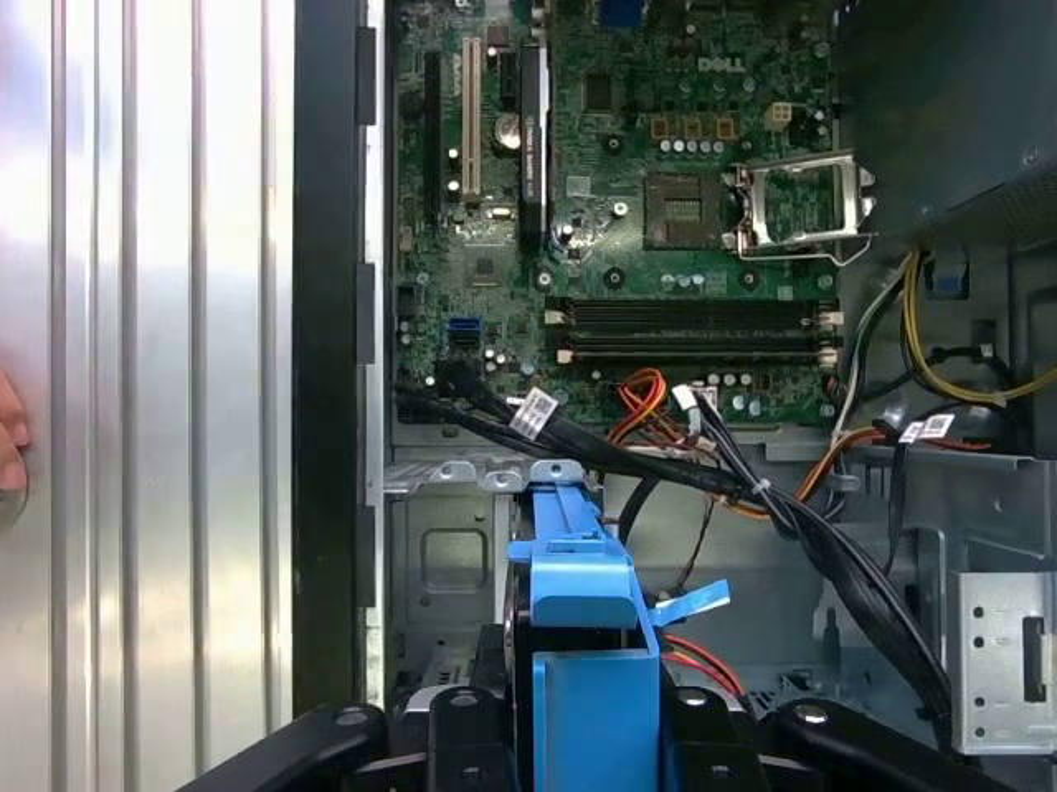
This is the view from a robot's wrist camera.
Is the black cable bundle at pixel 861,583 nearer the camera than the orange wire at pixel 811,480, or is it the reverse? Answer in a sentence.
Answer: The black cable bundle is nearer.
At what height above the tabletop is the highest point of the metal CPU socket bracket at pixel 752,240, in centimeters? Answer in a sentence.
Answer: It reaches 3.9 centimetres.
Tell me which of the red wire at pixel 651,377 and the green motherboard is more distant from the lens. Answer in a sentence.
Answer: The green motherboard lies farther out.
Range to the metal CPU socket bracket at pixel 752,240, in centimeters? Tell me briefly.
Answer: About 35.9 centimetres from the camera.
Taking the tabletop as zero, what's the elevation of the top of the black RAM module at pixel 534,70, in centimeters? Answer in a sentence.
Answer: Its top is 8.5 centimetres up.
